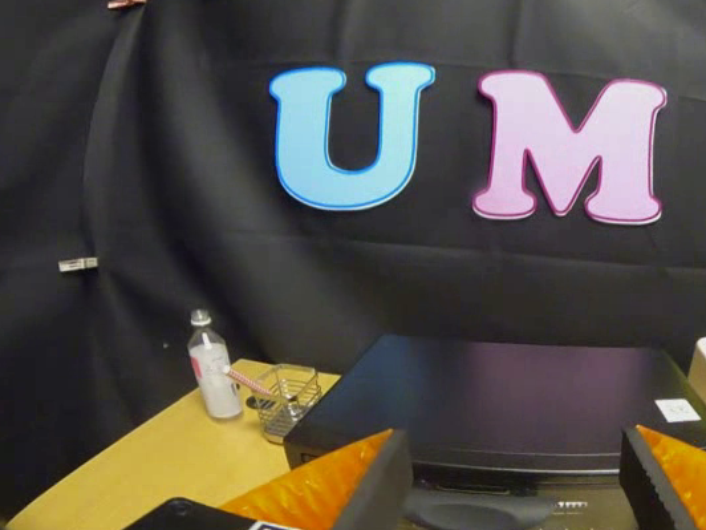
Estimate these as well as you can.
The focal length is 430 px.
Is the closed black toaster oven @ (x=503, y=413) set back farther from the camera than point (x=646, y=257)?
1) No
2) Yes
1
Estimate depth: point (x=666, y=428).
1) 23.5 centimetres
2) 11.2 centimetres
1
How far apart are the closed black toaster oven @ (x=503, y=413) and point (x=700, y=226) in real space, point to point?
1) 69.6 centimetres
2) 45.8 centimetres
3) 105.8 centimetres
1
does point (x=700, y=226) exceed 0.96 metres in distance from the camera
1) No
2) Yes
1
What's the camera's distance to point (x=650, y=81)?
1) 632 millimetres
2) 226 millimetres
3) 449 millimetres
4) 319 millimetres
1
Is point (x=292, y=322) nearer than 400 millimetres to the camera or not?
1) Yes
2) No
2
